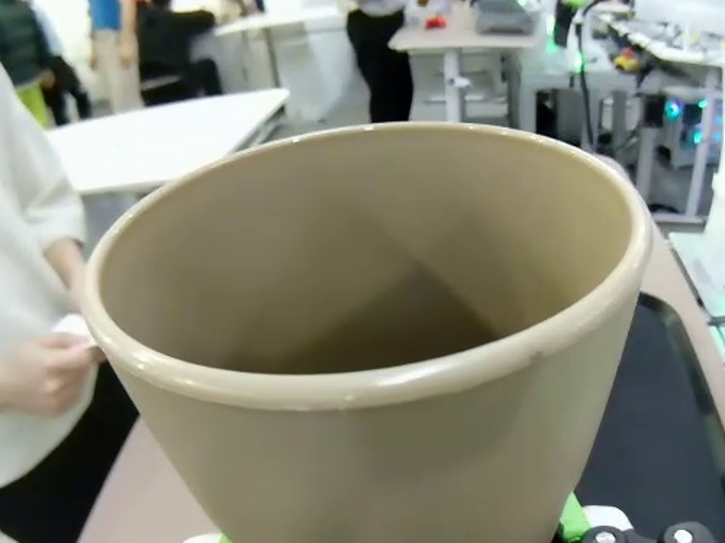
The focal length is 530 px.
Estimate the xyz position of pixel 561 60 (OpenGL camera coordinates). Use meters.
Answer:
(0.878, 0.947, -2.107)

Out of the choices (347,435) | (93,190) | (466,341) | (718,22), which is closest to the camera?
(347,435)

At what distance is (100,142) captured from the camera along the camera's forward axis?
4.489 feet

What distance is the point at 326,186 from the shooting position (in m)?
0.109

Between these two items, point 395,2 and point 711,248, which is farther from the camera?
point 395,2

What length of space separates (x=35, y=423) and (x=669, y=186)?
9.371ft

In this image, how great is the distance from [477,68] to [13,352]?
13.959ft

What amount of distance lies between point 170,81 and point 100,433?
3462mm

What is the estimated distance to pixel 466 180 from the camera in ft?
0.341

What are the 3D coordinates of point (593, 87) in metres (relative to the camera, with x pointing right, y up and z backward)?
(0.909, 0.736, -1.870)

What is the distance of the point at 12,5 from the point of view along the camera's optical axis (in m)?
2.530

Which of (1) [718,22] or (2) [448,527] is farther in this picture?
(1) [718,22]

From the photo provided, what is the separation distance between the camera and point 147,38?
333.2cm

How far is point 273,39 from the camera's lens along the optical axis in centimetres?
367.8

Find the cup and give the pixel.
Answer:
[373, 374]

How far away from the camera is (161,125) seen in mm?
1385

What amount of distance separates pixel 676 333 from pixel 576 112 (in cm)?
192.2

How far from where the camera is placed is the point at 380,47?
214.8 cm
